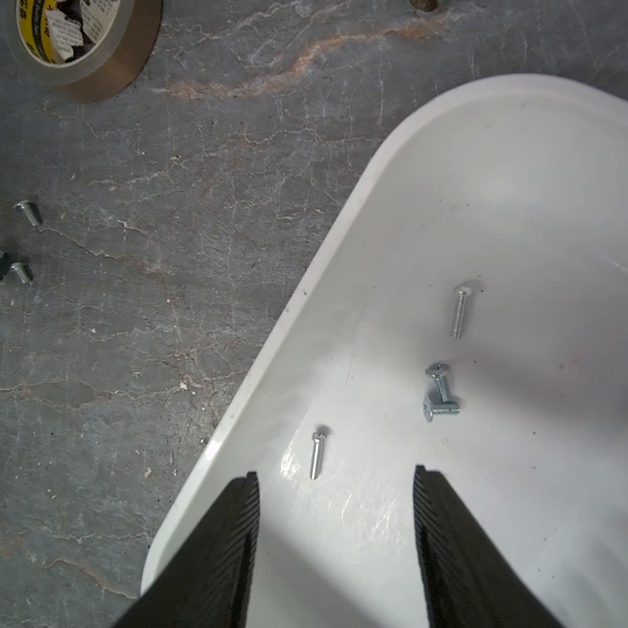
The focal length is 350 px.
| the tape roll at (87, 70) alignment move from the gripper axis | Left by 15 centimeters, up by 11 centimeters |
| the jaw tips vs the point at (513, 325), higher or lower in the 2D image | Lower |
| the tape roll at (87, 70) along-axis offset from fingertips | 18 centimeters |
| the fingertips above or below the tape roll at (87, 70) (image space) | Below |
